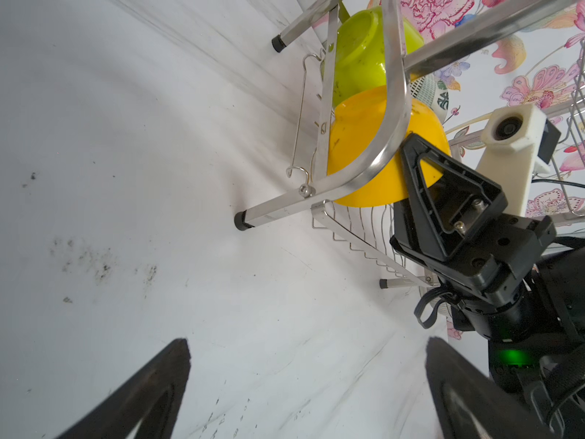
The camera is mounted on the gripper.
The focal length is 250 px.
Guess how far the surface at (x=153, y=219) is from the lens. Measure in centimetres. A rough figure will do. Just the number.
17

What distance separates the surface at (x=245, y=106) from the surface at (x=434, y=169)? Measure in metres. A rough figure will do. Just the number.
0.19

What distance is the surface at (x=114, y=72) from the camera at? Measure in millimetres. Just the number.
172

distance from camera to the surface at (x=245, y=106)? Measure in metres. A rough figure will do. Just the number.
0.26

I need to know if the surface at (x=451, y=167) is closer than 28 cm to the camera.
Yes

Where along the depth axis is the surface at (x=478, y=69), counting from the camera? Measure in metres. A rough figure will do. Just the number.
0.44

